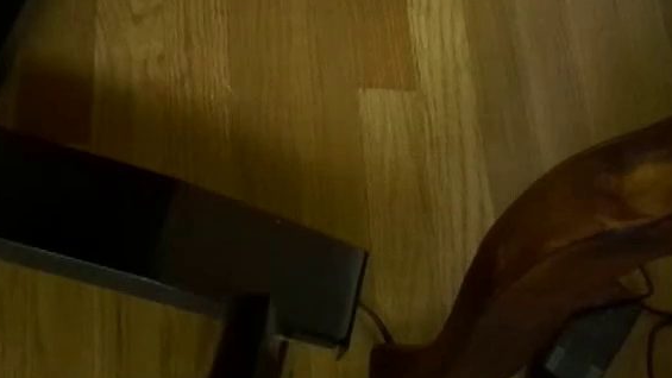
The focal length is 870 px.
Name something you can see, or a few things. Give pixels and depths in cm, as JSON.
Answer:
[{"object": "black metal stand", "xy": [157, 238], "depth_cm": 54.1}, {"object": "black power adapter", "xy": [589, 353], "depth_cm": 70.9}]

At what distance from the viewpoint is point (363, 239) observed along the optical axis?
2.397 ft

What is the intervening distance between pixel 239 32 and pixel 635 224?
537mm

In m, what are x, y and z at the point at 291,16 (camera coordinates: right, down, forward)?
(-0.040, -0.160, 0.812)

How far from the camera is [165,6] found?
787 millimetres

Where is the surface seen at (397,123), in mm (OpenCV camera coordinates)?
(56, -59, 785)

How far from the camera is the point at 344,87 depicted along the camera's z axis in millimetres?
791

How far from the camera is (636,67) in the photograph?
0.87m

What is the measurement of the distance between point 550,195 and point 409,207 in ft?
1.26

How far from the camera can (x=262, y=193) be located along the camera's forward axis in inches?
28.77

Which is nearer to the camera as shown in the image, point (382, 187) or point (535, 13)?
point (382, 187)

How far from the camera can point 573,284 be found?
0.39 metres

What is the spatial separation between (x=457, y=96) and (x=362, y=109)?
94 mm

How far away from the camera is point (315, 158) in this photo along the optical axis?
2.473 ft

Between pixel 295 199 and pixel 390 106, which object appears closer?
pixel 295 199

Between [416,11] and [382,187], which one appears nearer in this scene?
[382,187]

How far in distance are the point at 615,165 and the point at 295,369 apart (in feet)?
1.32

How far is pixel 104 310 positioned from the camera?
67.0cm
